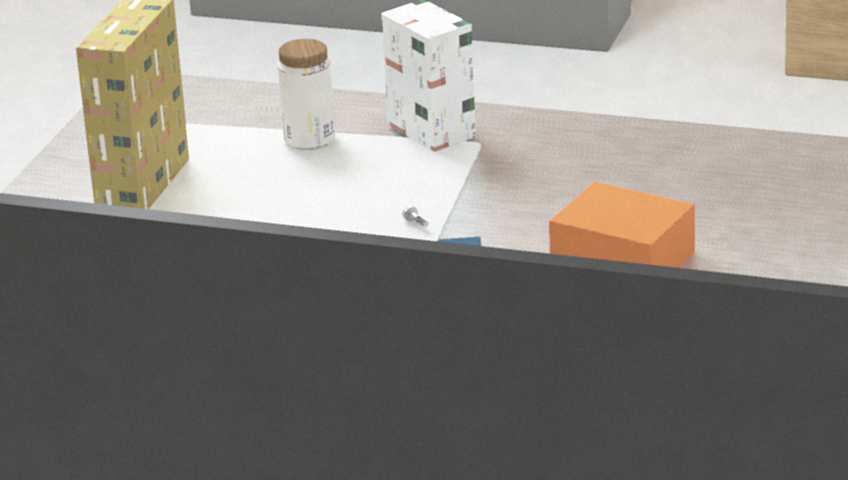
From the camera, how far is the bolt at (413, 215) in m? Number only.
3.14
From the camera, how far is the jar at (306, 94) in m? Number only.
3.29
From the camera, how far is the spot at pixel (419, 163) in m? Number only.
3.28
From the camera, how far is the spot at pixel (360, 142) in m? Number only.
3.34
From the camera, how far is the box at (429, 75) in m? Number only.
3.26
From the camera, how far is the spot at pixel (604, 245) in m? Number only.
2.98
